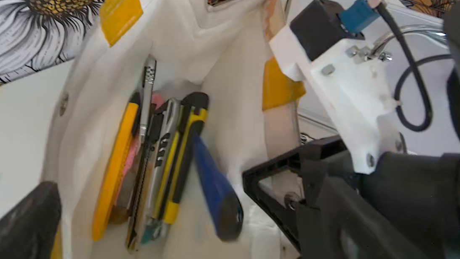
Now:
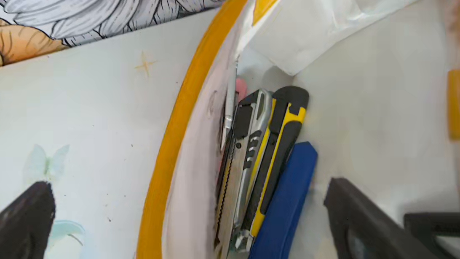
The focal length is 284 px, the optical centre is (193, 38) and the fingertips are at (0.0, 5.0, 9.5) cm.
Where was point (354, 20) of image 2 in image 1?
[200, 34]
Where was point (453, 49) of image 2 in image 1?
[268, 46]
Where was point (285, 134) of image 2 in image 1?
[191, 132]
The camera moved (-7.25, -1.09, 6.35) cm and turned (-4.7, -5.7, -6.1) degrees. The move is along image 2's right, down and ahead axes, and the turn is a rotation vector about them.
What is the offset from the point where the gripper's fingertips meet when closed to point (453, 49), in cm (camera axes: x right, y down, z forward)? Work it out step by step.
In image 1: (268, 46)
Lens distortion: small
Without the rotation = (268, 46) rotated by (4.7, 5.7, 6.1) degrees = (299, 32)
Disparity in x = 299 − 453 = -154 px
Pixels from centre = 299 − 193 = 106 px
Depth = (focal length × move right − pixels from centre × move ahead) / disparity = (284 × (-7.25) − 106 × 6.35) / (-154) = (-2059 − 673.1) / (-154) = -2732.1 / (-154) = 17.7 cm
Right of the camera = (x − centre x) × depth / focal length = (453 − 193) × 17.7 / 284 = 16.2 cm
Down from the camera = (y − centre y) × depth / focal length = (49 − 38) × 17.7 / 284 = 0.7 cm
From the fingertips = (right, down, depth) − fingertips = (16.2, 0.7, 17.7) − (0.0, 5.0, 9.5) = (16.2, -4.3, 8.2) cm
If I closed now, would that point be between the fingertips? no
